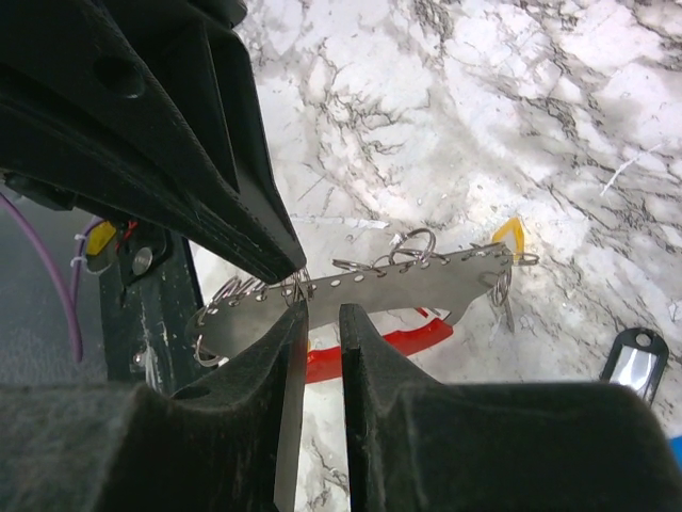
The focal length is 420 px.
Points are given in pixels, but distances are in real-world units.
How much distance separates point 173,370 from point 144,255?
136 mm

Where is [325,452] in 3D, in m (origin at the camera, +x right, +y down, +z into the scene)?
(-0.011, 0.124, 0.266)

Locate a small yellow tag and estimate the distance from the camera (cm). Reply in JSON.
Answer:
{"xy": [509, 229], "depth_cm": 25.3}

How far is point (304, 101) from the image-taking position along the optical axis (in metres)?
0.392

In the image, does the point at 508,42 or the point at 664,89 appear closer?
the point at 664,89

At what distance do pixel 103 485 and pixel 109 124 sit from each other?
8.3 centimetres

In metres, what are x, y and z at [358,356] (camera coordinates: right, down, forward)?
(0.003, 0.022, 0.094)

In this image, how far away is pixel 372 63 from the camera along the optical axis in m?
0.363

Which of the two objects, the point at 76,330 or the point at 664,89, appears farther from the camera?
the point at 76,330

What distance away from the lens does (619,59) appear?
0.253 metres

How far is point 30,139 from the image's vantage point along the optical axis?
3.42 inches

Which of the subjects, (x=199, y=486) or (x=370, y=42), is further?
(x=370, y=42)

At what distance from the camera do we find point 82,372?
0.426 m

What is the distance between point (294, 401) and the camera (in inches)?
3.96

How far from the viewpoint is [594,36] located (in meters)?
0.267

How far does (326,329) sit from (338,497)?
0.105 m

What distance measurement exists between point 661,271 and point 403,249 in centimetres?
14.2

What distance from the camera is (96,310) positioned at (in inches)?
17.72
